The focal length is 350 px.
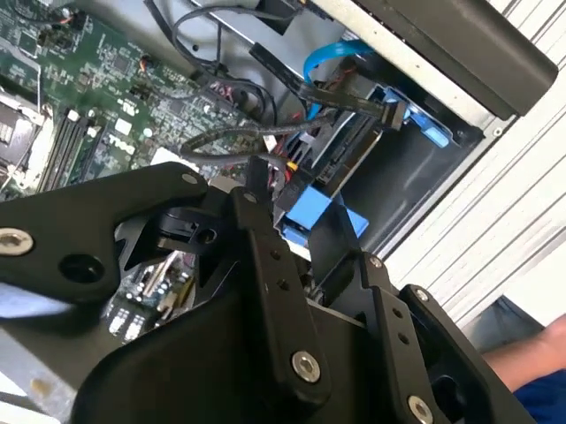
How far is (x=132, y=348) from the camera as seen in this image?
0.06 meters

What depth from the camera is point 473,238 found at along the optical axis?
42.5 centimetres

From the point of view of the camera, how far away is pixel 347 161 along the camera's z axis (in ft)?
0.73

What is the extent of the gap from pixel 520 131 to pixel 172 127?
1.169 ft

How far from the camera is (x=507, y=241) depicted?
0.42 meters

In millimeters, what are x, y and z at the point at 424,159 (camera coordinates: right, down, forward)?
(101, -36, 248)

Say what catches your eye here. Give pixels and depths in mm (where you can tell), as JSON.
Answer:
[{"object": "disk", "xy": [354, 155], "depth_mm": 220}, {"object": "blue wire", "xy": [329, 56]}, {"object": "flat black connector", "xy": [392, 112], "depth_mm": 174}]

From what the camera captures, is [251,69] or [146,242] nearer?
[146,242]

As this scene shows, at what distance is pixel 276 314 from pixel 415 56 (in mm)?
161

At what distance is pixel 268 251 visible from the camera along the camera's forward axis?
0.303 feet

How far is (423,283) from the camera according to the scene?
45.3 cm

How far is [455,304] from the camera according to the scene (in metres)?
0.47

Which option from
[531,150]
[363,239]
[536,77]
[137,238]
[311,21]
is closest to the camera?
[137,238]

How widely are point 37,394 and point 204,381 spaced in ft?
0.10

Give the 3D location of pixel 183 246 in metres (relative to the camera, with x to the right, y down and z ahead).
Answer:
(-0.030, 0.011, 0.106)

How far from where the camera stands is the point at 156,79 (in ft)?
1.05

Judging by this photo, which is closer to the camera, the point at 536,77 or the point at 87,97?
the point at 536,77

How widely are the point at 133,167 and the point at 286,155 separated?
0.552ft
